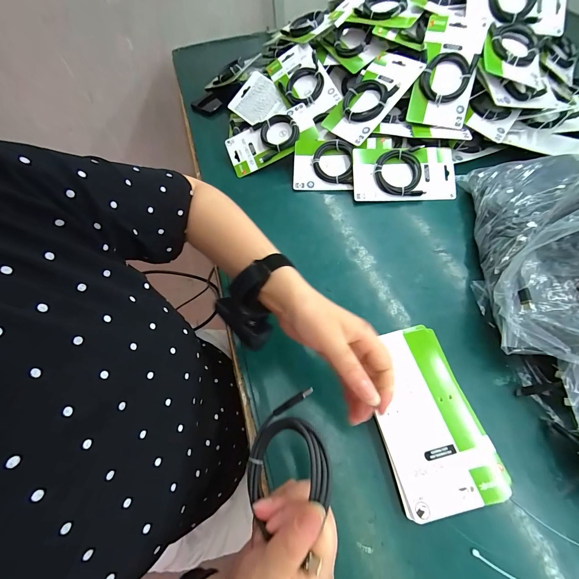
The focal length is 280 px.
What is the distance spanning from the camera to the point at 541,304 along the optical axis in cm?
31.9

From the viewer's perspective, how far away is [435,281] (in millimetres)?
416

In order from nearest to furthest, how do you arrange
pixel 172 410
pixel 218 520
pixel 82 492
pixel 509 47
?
pixel 82 492 < pixel 172 410 < pixel 218 520 < pixel 509 47

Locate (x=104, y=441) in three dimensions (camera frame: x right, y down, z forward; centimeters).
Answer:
(-12.9, 10.6, 19.6)

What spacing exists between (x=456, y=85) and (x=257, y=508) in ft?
2.249

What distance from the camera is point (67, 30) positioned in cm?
89.2

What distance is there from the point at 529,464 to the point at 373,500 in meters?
0.171

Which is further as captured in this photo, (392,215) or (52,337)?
(392,215)

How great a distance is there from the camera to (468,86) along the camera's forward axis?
49.7 cm

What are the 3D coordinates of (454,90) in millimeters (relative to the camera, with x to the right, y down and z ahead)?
(295, -357, 506)

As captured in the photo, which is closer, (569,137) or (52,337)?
(52,337)

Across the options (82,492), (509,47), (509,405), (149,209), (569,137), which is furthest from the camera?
(569,137)

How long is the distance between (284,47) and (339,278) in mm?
551

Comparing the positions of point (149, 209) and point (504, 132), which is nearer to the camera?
point (149, 209)

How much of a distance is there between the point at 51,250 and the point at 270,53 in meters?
0.699

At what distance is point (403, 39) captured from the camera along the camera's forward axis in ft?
1.733

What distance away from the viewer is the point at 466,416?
12.14 inches

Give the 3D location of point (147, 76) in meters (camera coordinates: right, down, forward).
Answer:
(-0.526, -0.785, 1.040)

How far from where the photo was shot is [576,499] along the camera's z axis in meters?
0.275

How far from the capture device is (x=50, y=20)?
0.861 m

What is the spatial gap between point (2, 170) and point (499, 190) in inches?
22.61

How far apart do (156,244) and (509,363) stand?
0.443m

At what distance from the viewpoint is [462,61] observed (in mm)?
496
